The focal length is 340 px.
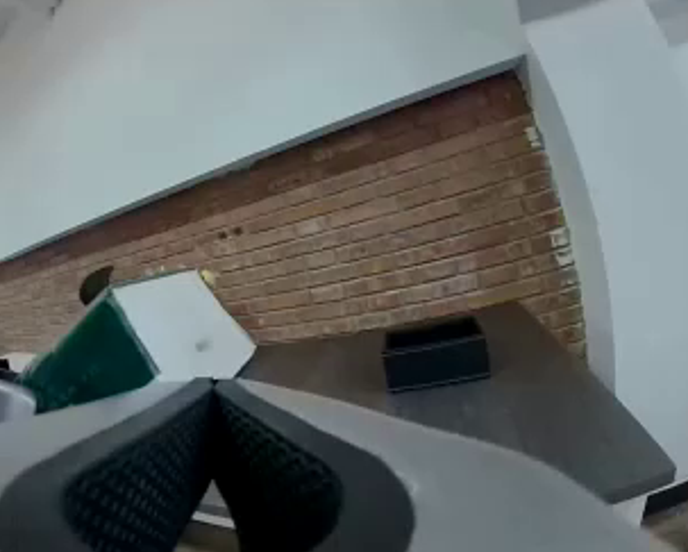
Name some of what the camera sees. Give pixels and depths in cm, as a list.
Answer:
- container (434, 353): 70.6 cm

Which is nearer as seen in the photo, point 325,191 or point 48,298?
point 325,191

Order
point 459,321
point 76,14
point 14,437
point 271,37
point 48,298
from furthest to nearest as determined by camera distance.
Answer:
point 48,298 > point 76,14 > point 271,37 > point 459,321 > point 14,437

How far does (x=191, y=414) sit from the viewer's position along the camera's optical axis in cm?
9.2

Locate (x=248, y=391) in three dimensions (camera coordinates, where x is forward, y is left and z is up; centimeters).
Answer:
(10.2, 2.7, -3.6)

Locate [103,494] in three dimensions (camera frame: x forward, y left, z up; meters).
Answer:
(0.057, 0.046, -0.050)

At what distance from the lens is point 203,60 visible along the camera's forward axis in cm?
99.6

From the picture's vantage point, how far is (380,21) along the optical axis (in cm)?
88.8

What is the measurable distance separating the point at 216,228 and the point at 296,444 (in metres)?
1.273

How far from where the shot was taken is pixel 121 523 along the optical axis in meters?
0.062

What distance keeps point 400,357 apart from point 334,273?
0.520m

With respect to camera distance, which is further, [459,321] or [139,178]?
[139,178]

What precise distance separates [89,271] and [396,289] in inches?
57.42

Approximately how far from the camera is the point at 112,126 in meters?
1.111

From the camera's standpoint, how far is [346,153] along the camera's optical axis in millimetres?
1114

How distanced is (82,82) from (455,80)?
1.552 m

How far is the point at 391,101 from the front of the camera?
93.7 cm

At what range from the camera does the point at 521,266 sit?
3.543ft
